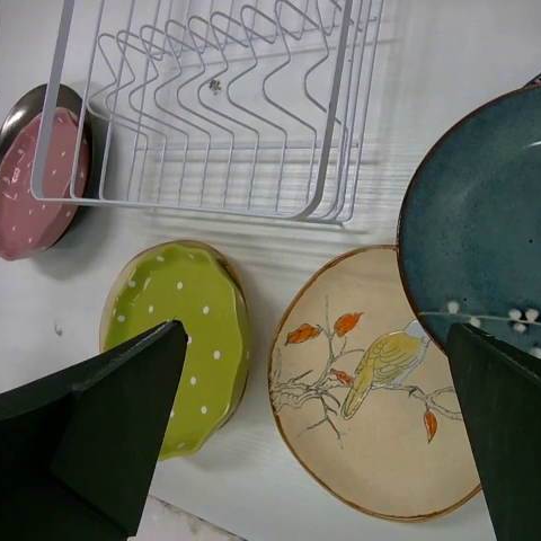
**Question:** Is the cream bird-print bowl @ <366, 410> still farther away than 16 centimetres along the line the tool tip is pointing? True or false?
**Answer:** False

**Question:** Sideways move to line up with the cream bird-print bowl @ <366, 410>, please. Measure in centimeters.
**Answer:** Should be 4.1 centimetres right.

